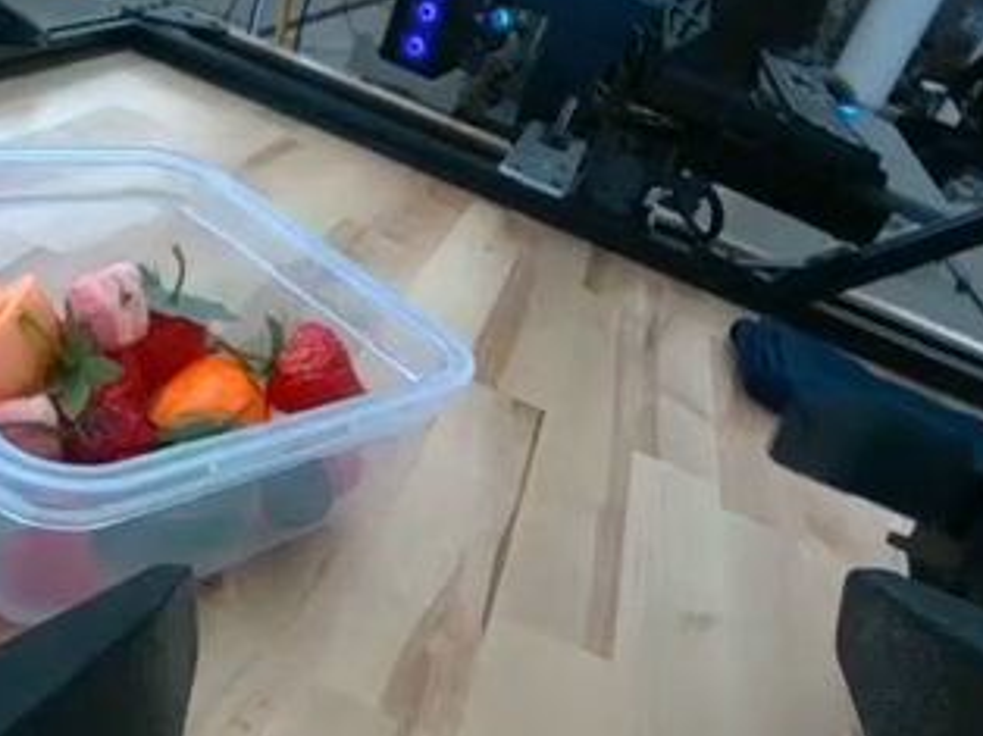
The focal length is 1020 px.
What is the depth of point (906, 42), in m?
3.296
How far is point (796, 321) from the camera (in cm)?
70.1
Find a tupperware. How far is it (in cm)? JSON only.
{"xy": [42, 527], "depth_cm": 22.2}
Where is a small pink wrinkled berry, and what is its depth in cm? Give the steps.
Pixel: (104, 295)
Edges: (75, 320), (146, 296)
Span in pixels = √((146 − 75)² + (320 − 296)²) = 75 px
Real span ≈ 2.4 cm
Depth = focal length × real span / span in pixels = 1020 × 2.4 / 75 = 32.6 cm
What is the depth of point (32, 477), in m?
0.219
